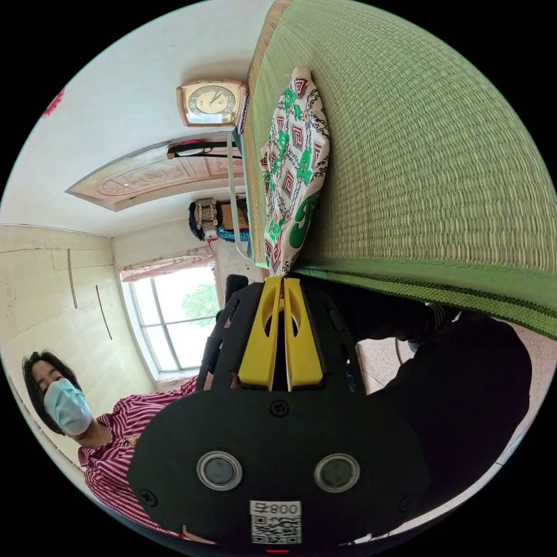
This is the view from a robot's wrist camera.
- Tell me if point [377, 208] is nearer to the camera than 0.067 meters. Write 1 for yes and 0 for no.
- 0
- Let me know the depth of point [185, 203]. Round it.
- Roughly 2.3 meters from the viewpoint.
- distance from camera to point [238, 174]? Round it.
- The depth is 1.9 meters.
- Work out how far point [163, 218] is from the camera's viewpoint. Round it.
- About 2.6 meters from the camera.
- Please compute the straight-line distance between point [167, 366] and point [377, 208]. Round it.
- I'd say 5.6 meters.
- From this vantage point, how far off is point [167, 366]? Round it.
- 3.8 meters or so.
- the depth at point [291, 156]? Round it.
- Looks like 0.3 meters.
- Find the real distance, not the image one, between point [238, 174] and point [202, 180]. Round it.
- That's roughly 0.5 meters.
